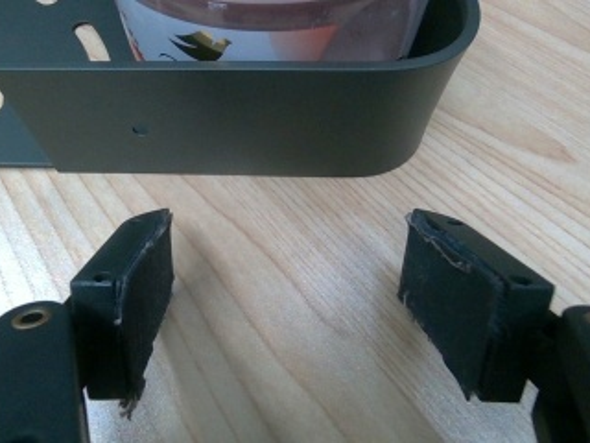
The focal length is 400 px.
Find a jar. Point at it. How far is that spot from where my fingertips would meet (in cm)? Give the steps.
Where the fingertips would meet: at (279, 244), depth ≈ 11.2 cm
Jar: at (264, 32), depth ≈ 8.7 cm
Forward = object depth - fingertip depth = 8.7 - 11.2 = -2.5 cm
Right of the fingertips ≈ -0.5 cm
Down from the fingertips ≈ -4.8 cm
Total distance = √(forward² + right² + down²) = √((-2.5)² + (-0.5)² + (-4.8)²) = 5.4 cm
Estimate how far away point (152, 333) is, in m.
0.080
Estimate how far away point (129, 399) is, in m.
0.068
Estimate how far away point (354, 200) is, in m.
0.121
